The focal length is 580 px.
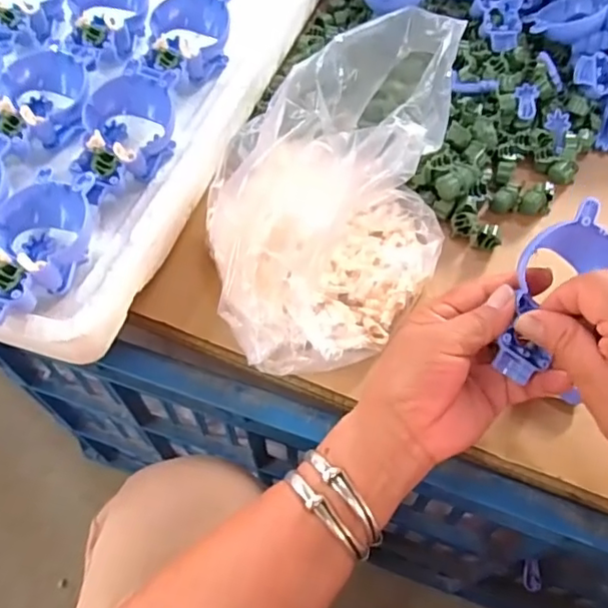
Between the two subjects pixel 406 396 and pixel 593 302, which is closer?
pixel 593 302

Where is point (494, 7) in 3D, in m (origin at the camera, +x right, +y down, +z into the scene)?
(0.167, -0.259, 0.515)

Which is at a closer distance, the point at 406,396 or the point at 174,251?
the point at 406,396

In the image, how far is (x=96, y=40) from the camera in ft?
1.513

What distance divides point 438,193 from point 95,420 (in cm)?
47.1

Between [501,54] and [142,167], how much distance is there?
1.043 feet

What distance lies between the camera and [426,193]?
433mm

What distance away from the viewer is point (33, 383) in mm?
578

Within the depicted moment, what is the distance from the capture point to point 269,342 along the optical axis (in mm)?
338

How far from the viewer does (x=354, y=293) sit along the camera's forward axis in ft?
1.307

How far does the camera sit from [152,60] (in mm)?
453

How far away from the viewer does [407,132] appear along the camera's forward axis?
33.7 cm

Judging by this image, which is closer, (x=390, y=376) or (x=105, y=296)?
(x=390, y=376)

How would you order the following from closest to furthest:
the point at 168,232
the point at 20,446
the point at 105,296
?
the point at 105,296 < the point at 168,232 < the point at 20,446

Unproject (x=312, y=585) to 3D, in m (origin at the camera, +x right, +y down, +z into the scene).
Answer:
(0.004, 0.142, 0.286)

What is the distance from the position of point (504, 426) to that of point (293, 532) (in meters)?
0.152

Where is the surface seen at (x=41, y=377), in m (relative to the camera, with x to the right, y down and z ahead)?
(-0.249, 0.071, 0.573)

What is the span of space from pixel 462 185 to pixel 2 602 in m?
0.724

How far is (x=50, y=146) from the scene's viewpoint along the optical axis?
1.428 feet

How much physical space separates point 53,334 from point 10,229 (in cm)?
8.0

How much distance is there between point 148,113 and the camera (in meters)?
0.411

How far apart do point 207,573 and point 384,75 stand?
0.307 metres

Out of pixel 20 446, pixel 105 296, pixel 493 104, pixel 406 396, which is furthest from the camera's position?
pixel 20 446
